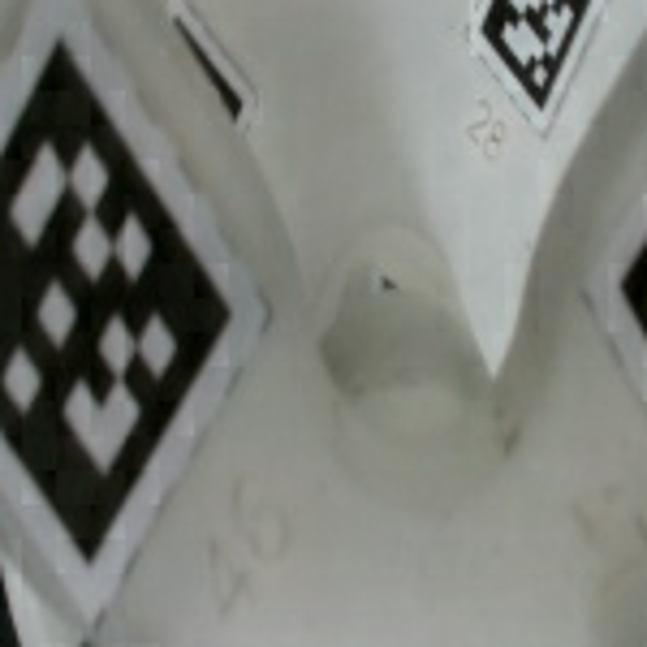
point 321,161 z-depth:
17.8 cm.
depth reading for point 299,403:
6.6 cm.
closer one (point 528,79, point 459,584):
Point 459,584.
